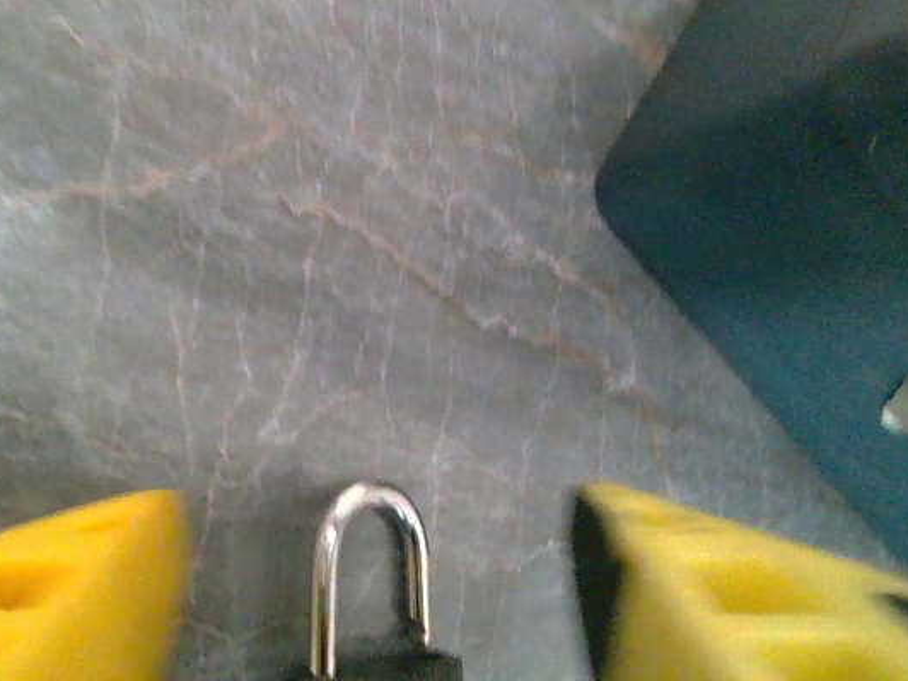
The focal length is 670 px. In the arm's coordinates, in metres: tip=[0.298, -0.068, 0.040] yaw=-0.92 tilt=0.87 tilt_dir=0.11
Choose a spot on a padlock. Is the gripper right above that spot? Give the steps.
Padlock: pixel (360, 494)
Going straight down, the gripper lands at: (283, 508)
Gap right in the image ≈ 0.014 m
Gap up in the image ≈ 0.002 m
Image right, in the arm's axes = (cos(yaw), sin(yaw)) = (cos(-0.92), sin(-0.92)) = (0.606, -0.796)
Image up, in the arm's axes = (-sin(yaw), cos(yaw)) = (0.796, 0.606)
Move = gap right × image right + gap up × image up = 0.014 × (0.606, -0.796) + 0.002 × (0.796, 0.606) = (0.010, -0.010) m
Goal = tip + move = (0.298, -0.068) + (0.010, -0.010) = (0.308, -0.078) m
Distance to move = √(0.010² + (-0.010)²) = 0.014 m
Lined up (within 0.02 m)? 0.014 < 0.02, so yes
